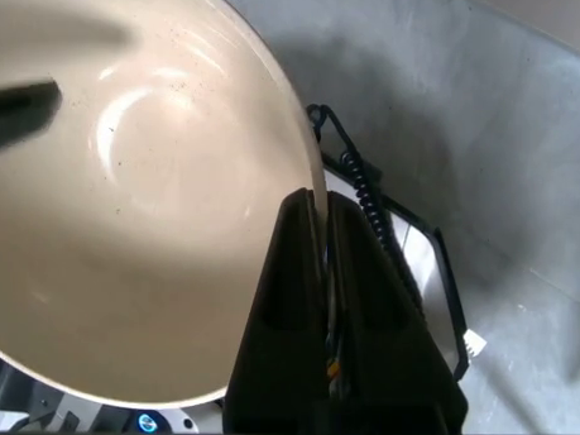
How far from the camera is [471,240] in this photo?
0.61 metres

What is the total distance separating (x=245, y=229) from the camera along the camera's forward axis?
7.13 inches

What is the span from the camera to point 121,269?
0.19m

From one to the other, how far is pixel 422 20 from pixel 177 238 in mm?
532

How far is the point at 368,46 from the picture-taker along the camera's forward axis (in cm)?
61.3

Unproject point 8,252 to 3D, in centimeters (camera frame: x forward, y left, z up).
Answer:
(17.4, 11.9, -1.5)

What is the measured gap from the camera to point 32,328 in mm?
167

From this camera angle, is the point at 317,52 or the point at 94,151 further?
the point at 317,52

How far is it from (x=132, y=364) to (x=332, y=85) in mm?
568

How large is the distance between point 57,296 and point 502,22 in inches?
22.91

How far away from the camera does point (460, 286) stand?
2.090 feet

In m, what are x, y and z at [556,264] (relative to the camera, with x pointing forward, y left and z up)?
(0.574, -0.373, -0.066)

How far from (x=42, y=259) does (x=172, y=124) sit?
0.270 feet

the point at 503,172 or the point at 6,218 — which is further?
the point at 503,172

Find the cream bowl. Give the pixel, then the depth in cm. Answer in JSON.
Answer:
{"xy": [114, 242], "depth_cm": 19.2}

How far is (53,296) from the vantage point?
0.582ft

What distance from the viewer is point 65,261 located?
18.4cm
